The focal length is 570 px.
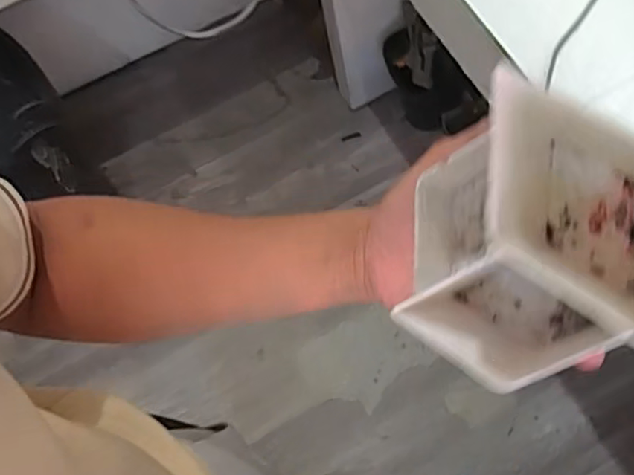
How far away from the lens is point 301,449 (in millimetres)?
1322

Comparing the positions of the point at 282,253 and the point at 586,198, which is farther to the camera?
the point at 282,253

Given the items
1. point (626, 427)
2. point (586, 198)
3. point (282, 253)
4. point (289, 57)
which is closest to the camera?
point (586, 198)

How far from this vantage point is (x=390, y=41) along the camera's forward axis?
1461 millimetres

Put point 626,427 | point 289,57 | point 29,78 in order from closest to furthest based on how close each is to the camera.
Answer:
point 626,427 → point 29,78 → point 289,57

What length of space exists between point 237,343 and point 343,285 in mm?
1109

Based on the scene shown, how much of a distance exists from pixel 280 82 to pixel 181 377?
892 mm

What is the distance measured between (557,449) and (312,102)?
3.848 ft

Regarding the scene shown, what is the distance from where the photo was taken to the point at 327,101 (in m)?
1.727

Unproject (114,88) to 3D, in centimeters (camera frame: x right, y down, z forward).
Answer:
(-57.5, -42.0, 182.5)

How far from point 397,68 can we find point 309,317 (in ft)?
2.226

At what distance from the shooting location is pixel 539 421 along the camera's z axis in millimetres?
1226

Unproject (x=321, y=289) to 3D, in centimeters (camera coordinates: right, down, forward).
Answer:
(0.4, 3.5, 36.6)

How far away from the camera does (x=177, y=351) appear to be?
1.453 meters

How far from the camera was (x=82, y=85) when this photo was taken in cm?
182.0

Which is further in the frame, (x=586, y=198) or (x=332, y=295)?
(x=332, y=295)

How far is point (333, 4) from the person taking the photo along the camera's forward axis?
4.721 feet

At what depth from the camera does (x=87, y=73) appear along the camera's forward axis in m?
1.818

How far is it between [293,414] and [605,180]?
1206 mm

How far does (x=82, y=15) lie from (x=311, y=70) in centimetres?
61.9

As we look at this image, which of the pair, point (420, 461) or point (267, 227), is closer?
point (267, 227)

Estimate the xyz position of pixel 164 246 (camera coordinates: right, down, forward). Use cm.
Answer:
(-9.5, 0.8, 37.9)

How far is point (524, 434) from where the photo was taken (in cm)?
122.5
